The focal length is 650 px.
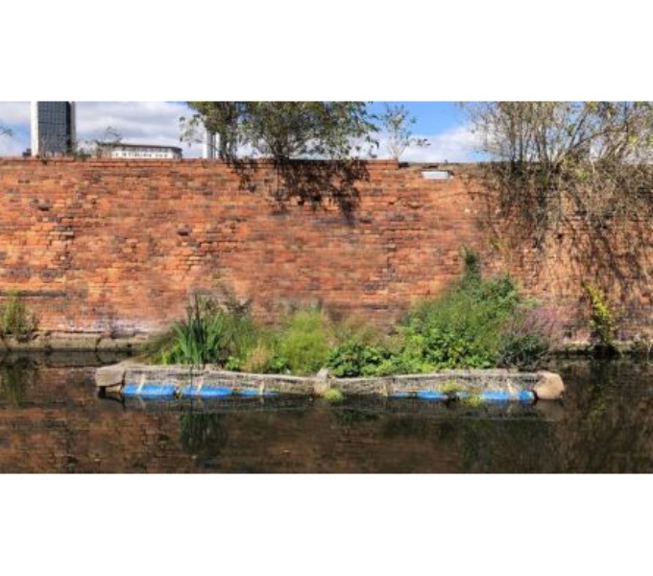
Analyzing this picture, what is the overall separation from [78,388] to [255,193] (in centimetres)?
438

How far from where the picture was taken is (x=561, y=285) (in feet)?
36.9

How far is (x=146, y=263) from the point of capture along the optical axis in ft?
36.3

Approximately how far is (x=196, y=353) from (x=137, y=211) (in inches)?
149

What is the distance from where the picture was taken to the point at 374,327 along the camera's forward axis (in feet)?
33.9

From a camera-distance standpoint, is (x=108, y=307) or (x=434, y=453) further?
(x=108, y=307)

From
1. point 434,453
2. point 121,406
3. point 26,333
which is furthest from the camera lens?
point 26,333

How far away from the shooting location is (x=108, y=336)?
1102 cm

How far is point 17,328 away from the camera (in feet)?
35.7

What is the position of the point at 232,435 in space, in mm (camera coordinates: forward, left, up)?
(6516, 945, -1488)

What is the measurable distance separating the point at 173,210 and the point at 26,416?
186 inches

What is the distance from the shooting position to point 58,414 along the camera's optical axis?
288 inches

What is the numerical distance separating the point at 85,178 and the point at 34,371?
11.3ft

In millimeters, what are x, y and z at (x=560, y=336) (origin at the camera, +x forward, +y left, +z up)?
(10852, -3930, -815)

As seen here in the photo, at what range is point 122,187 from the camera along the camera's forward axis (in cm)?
1100

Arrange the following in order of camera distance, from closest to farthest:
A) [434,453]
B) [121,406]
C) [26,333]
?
1. [434,453]
2. [121,406]
3. [26,333]

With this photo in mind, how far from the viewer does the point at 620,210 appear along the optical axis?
1117 cm

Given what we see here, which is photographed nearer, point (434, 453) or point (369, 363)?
point (434, 453)

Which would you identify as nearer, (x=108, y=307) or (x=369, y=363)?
(x=369, y=363)

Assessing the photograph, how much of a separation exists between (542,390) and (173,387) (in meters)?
4.52

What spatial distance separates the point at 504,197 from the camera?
36.4ft

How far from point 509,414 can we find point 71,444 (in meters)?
4.69

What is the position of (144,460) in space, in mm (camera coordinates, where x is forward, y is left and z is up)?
(5812, 1638, -1552)
